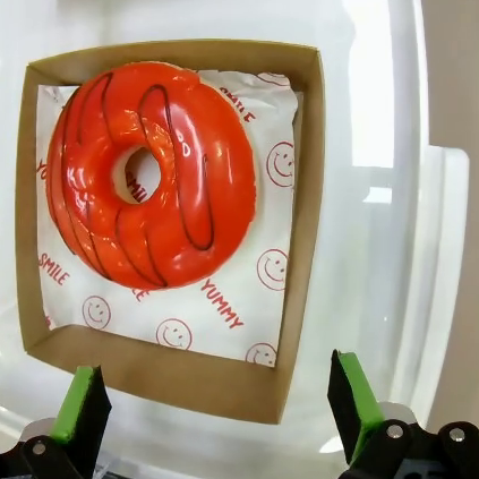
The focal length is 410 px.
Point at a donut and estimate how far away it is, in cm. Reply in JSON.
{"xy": [169, 240], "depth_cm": 15.2}
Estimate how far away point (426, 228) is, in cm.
13.2
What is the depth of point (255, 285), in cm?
17.6
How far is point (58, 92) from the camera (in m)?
0.177
